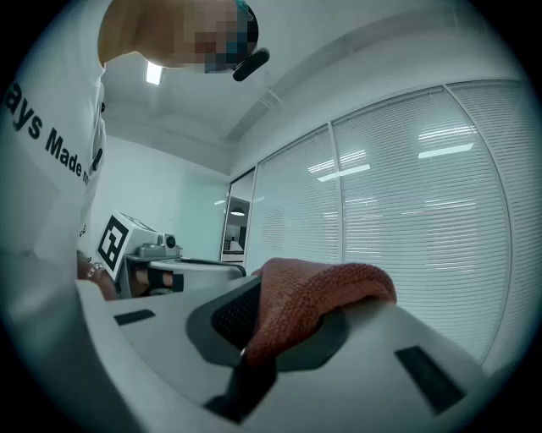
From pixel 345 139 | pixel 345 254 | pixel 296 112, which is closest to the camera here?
pixel 345 254

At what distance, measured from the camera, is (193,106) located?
153.9 cm

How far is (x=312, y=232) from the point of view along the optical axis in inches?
36.01

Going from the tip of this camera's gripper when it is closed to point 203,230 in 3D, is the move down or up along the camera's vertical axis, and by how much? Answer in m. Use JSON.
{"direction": "down", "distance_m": 0.206}

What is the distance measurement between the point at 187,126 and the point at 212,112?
19.86 inches

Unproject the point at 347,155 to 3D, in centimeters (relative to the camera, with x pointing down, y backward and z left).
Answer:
(-43.2, -80.2, -55.0)

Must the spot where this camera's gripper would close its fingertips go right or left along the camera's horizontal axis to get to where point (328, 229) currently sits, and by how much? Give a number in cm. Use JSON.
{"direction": "right", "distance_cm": 39.4}

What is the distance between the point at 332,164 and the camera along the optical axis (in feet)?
2.90

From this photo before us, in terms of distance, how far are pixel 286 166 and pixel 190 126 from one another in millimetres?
1986

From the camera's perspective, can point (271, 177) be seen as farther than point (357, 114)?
Yes

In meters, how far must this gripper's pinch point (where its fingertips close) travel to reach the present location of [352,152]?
1.02

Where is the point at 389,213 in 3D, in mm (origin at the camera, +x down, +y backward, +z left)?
(-5, -564, -651)

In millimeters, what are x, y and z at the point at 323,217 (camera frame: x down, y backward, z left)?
(24, -873, -371)

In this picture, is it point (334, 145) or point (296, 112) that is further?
point (296, 112)

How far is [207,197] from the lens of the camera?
1974 mm

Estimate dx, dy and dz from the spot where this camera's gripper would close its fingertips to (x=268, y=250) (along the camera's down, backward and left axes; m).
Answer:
(0.299, -1.103, 0.030)

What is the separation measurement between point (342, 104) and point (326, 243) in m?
1.20

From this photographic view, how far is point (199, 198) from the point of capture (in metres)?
1.90

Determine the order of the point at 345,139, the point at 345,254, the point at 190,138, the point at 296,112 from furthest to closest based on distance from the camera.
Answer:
the point at 190,138 → the point at 296,112 → the point at 345,139 → the point at 345,254

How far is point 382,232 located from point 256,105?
2.27 metres

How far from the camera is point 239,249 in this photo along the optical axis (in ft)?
7.33

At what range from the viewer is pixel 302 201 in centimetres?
103.5

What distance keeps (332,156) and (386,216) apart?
0.58m

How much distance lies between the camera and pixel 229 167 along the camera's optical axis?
7.352 ft

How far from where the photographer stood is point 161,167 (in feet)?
5.00

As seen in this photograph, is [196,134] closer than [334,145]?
No

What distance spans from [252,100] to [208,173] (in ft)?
4.49
